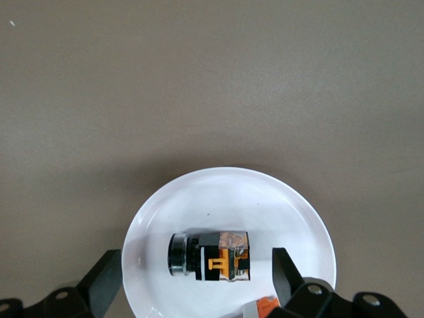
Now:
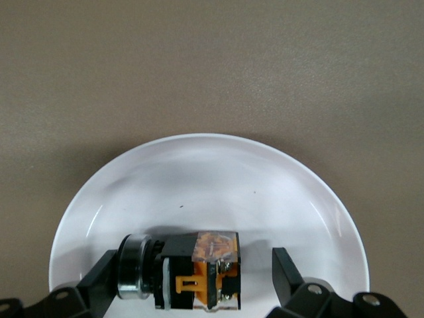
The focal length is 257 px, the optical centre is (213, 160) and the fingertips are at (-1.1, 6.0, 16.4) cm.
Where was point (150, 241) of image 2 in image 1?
[189, 238]
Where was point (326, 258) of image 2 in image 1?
[308, 249]
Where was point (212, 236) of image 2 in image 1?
[230, 234]
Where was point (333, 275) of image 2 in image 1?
[313, 260]
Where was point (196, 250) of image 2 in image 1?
[221, 242]
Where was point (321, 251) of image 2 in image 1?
[305, 244]
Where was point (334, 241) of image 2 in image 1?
[314, 237]
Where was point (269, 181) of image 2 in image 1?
[268, 196]
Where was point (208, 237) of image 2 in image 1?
[227, 235]
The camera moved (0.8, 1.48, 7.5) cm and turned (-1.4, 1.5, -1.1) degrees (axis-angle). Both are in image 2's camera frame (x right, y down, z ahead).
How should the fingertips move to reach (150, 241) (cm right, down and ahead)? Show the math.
Match in image 1: (189, 238)
Lens distortion: small
Without the rotation = (189, 238) rotated by (1.4, -1.5, 1.1) degrees = (181, 231)
Parallax in x = 181 - 150 = 31 px
Pixels from centre = 181 - 213 = -32 px
Depth = (focal length × move right - pixels from centre × move ahead) / parallax = (257 × 0.8 - (-32) × 7.5) / 31 = (205.6 - (-240)) / 31 = 445.6 / 31 = 14.4 cm
Right of the camera = (x - centre x) × depth / focal length = (150 - 213) × 14.4 / 257 = -3.5 cm
Down from the camera = (y - centre y) × depth / focal length = (241 - 160) × 14.4 / 257 = 4.5 cm
From the fingertips = (right, down, depth) - fingertips = (-3.5, 4.5, 14.4) - (-1.1, 6.0, 16.4) = (-2.4, -1.5, -2.0) cm
Between the fingers? maybe
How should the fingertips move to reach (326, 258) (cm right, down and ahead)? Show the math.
Match in image 1: (308, 249)
Lens distortion: small
Without the rotation = (308, 249) rotated by (1.4, -1.5, 1.1) degrees = (298, 243)
Parallax in x = 298 - 326 = -28 px
Pixels from centre = 298 - 213 = 85 px
Depth = (focal length × move right - pixels from centre × move ahead) / parallax = (257 × 0.8 - 85 × 7.5) / (-28) = (205.6 - 637.5) / (-28) = -431.9 / (-28) = 15.4 cm
Right of the camera = (x - centre x) × depth / focal length = (326 - 213) × 15.4 / 257 = 6.8 cm
Down from the camera = (y - centre y) × depth / focal length = (258 - 160) × 15.4 / 257 = 5.9 cm
From the fingertips = (right, down, depth) - fingertips = (6.8, 5.9, 15.4) - (-1.1, 6.0, 16.4) = (7.9, -0.1, -1.0) cm
Between the fingers? no
